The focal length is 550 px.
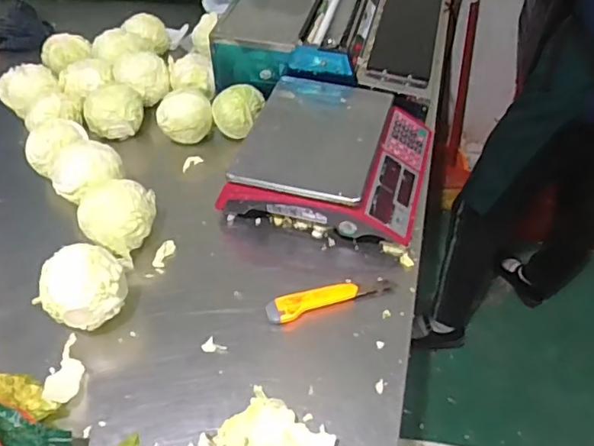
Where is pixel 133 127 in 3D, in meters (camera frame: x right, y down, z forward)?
(-0.320, -0.185, 1.071)

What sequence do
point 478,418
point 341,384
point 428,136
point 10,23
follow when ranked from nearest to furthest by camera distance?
point 341,384 < point 428,136 < point 10,23 < point 478,418

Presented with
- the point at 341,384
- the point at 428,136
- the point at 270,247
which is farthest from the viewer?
the point at 428,136

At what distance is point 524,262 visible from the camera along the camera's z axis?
1.797 meters

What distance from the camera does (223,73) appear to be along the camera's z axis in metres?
1.112

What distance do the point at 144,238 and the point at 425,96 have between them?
0.588 metres

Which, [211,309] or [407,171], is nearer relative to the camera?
[211,309]

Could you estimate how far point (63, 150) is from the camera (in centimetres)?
93.3

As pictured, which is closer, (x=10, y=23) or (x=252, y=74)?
(x=252, y=74)

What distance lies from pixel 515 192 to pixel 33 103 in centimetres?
129.0

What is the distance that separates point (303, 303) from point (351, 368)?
0.388 feet

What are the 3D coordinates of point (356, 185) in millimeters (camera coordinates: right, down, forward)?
(95, -60, 878)

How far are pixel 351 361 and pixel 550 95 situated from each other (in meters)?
0.822

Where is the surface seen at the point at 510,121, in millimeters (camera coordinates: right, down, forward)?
(508, -242, 1306)

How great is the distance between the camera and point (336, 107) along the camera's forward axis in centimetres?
101.2

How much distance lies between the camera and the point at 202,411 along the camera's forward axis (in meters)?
0.724

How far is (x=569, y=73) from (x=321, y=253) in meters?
0.712

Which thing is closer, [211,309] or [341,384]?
[341,384]

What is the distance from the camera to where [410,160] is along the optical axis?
0.987m

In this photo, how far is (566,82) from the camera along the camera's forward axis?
1187 millimetres

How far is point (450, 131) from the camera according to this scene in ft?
6.772

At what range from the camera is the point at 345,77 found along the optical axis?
3.530 ft

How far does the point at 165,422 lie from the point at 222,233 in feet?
1.097
